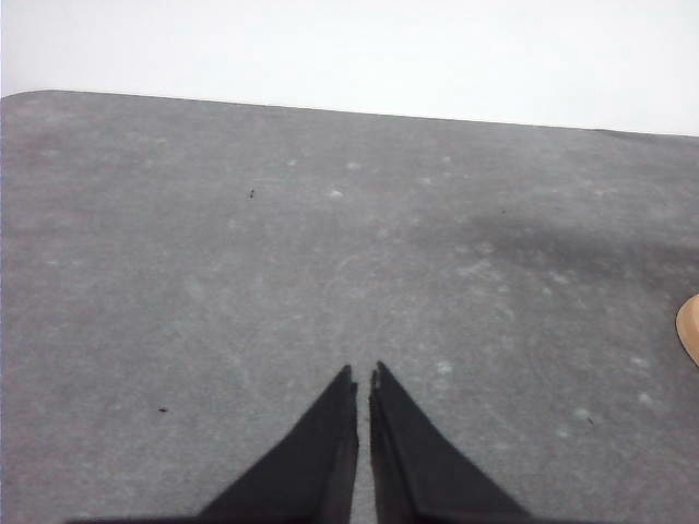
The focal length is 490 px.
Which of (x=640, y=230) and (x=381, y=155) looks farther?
(x=381, y=155)

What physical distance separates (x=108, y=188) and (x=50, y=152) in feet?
0.36

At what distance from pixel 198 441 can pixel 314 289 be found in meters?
0.13

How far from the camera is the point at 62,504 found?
20.4 cm

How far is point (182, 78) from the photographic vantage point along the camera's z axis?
663mm

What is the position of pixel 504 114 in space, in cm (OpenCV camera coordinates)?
(19.9, -21.0, 70.8)

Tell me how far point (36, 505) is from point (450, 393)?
0.20 metres

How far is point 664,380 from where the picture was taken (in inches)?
11.69

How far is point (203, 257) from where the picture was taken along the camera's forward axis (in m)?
0.36

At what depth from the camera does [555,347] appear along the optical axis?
31.3 cm

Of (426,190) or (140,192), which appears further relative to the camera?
(426,190)

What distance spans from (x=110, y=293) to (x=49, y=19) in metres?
0.49

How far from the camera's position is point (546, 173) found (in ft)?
1.86

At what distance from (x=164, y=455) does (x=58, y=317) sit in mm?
129

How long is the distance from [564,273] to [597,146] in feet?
1.17

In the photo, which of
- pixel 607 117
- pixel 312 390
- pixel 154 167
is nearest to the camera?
pixel 312 390

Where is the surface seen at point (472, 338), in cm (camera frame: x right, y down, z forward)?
(6.8, 4.9, 31.3)

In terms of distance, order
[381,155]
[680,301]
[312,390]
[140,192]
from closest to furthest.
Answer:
[312,390], [680,301], [140,192], [381,155]

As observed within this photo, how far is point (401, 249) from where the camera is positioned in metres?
0.40

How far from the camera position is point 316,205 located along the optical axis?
1.480ft

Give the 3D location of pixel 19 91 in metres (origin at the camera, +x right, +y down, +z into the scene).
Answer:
(-0.462, -0.229, 0.666)

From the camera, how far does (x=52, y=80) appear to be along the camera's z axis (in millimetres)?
660

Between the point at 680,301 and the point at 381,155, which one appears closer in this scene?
the point at 680,301
